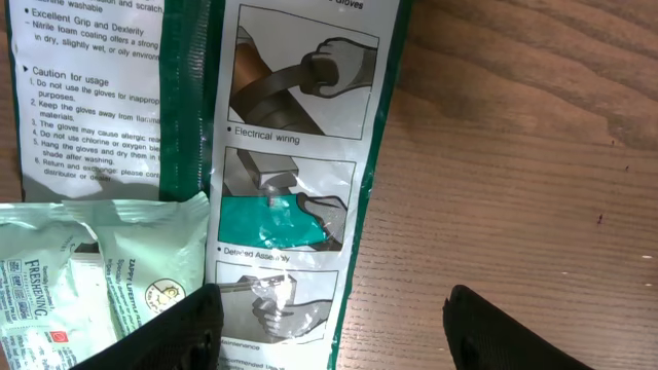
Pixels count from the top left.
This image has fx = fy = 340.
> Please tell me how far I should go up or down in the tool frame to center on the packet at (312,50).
Shift 0.063 metres up.
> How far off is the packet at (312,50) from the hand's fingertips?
Close to 0.084 metres.
